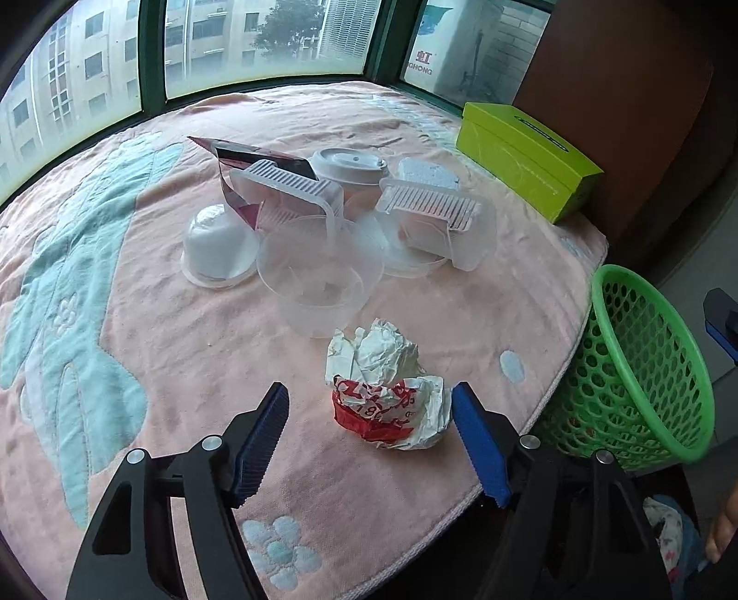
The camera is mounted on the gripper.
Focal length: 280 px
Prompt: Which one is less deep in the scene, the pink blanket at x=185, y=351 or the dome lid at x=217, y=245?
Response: pink blanket

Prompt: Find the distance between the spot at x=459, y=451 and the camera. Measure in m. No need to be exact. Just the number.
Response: 0.14

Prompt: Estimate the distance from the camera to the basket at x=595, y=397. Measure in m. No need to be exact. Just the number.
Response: 0.20

